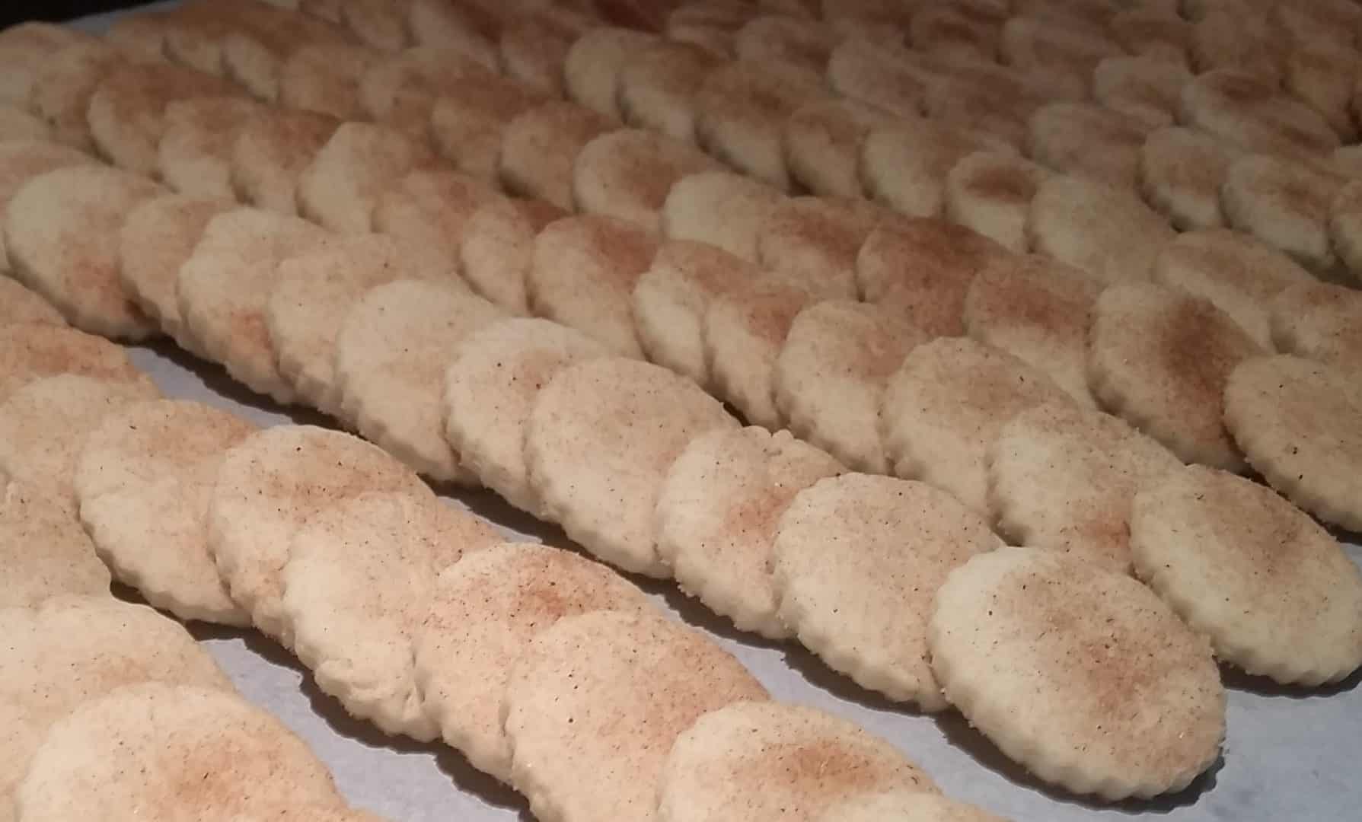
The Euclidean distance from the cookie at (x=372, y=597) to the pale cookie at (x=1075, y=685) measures 11.8 centimetres.
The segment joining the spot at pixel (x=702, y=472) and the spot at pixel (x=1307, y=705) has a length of 11.5 centimetres.
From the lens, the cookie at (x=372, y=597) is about 33.8 centimetres away.
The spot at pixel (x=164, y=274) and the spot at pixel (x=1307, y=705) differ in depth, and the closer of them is the spot at pixel (x=1307, y=705).
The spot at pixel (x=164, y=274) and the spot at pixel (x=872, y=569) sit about 16.8 centimetres from each other.
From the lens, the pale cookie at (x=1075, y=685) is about 33.3 centimetres away.
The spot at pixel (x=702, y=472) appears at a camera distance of 36.5 centimetres.
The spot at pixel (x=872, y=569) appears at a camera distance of 35.0 centimetres.
